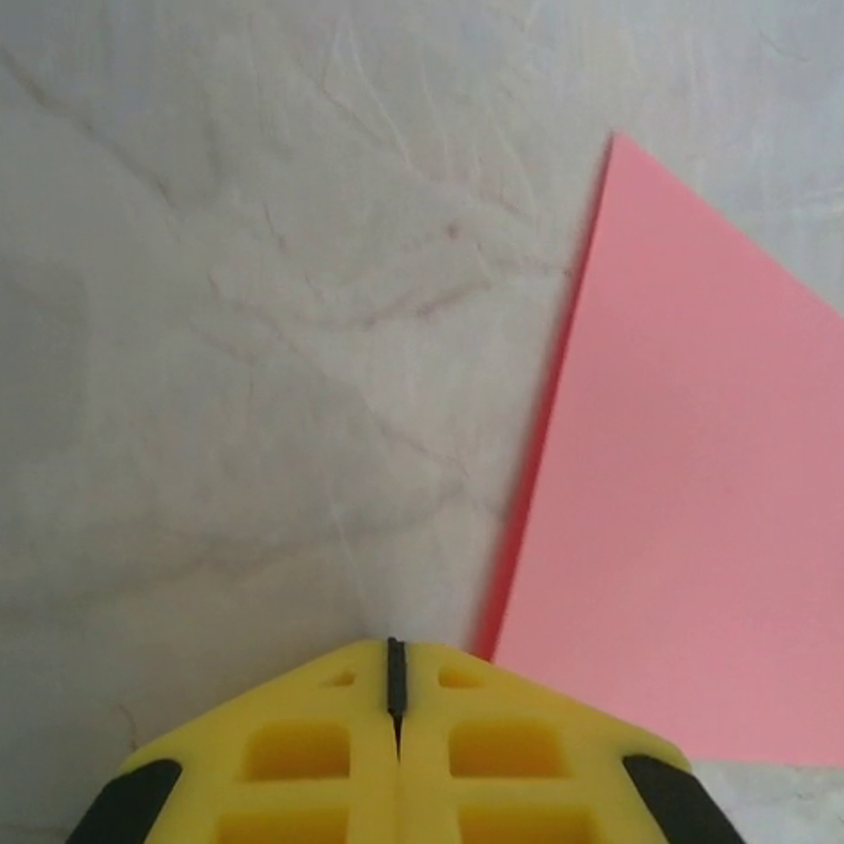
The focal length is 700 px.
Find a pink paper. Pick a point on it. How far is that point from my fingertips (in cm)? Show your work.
Where the fingertips would meet: at (398, 682), depth ≈ 9.3 cm
Pink paper: at (750, 526), depth ≈ 14.2 cm
Ahead = object depth − fingertip depth = 14.2 − 9.3 = 4.9 cm
Right of the fingertips ≈ 7.2 cm
Down from the fingertips ≈ -1.3 cm
Distance = √(ahead² + right² + down²) = √(4.9² + 7.2² + (-1.3)²) = 8.8 cm
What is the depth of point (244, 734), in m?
0.068
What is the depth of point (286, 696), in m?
0.074
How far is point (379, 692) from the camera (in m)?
0.075
